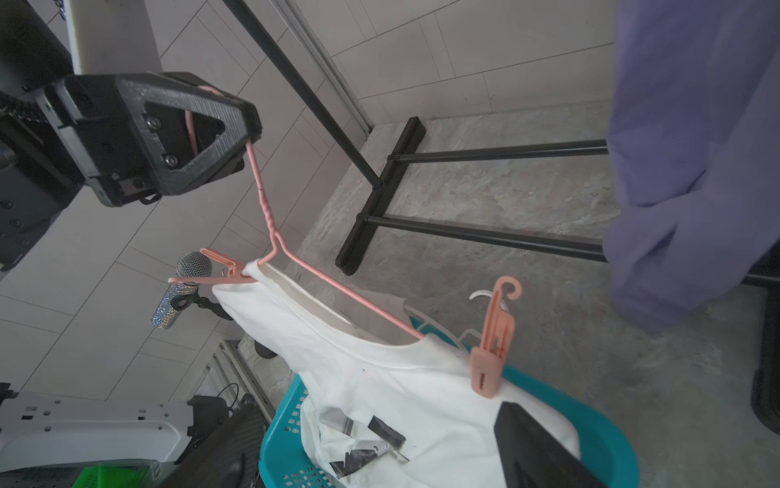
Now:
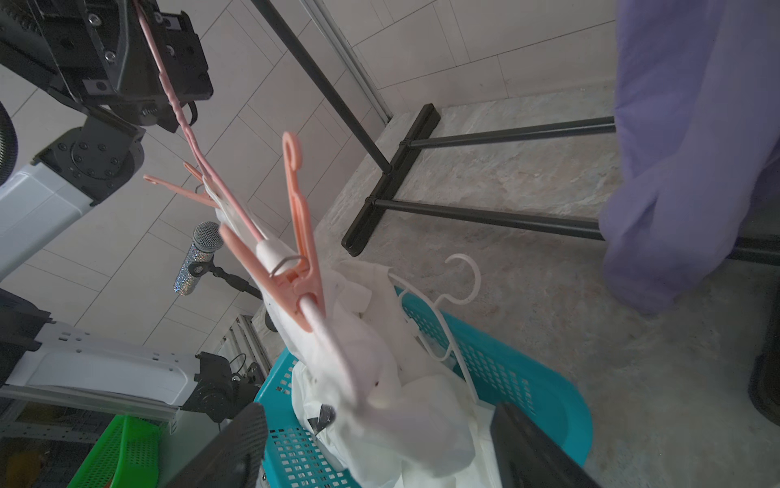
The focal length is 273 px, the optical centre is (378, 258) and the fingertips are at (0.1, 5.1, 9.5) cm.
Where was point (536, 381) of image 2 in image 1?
[573, 418]
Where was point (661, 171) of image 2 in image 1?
[677, 209]
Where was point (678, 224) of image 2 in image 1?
[694, 260]
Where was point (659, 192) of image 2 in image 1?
[676, 230]
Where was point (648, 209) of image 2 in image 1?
[661, 243]
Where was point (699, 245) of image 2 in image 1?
[713, 280]
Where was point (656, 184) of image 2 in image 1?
[671, 221]
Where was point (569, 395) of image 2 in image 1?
[610, 432]
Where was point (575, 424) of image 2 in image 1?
[620, 463]
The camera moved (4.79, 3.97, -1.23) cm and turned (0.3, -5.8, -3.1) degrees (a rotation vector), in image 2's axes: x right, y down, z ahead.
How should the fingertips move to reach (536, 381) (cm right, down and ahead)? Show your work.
Match in image 1: (573, 418)
Lens distortion: small
With the camera's turn undone = (573, 418) rotated by (-0.3, 5.8, 3.1) degrees = (609, 445)
Parallax in x = 609 - 536 = 73 px
Pixels from centre = 609 - 378 = 231 px
Depth = (focal length * move right - pixels from centre * move ahead) / parallax = (273 * 4.79 - 231 * (-1.23)) / 73 = (1307.67 - (-284.13)) / 73 = 1591.8 / 73 = 21.8 cm
Right of the camera ~ 12.7 cm
Down from the camera ~ 9.2 cm
Offset = (right, down, depth) - fingertips = (12.7, 9.2, 21.8) - (0.1, 5.1, 9.5) = (12.6, 4.1, 12.3) cm
Between the fingers? no
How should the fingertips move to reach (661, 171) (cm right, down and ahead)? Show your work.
Match in image 1: (677, 209)
Lens distortion: small
With the camera's turn undone = (677, 209) rotated by (-0.3, 5.8, 3.1) degrees = (748, 223)
Parallax in x = 748 - 661 = 87 px
Pixels from centre = 748 - 378 = 370 px
Depth = (focal length * move right - pixels from centre * move ahead) / parallax = (273 * 4.79 - 370 * (-1.23)) / 87 = (1307.67 - (-455.1)) / 87 = 1762.77 / 87 = 20.3 cm
Right of the camera ~ 21.1 cm
Down from the camera ~ -6.1 cm
Offset = (right, down, depth) - fingertips = (21.1, -6.1, 20.3) - (0.1, 5.1, 9.5) = (21.0, -11.2, 10.8) cm
Between the fingers? no
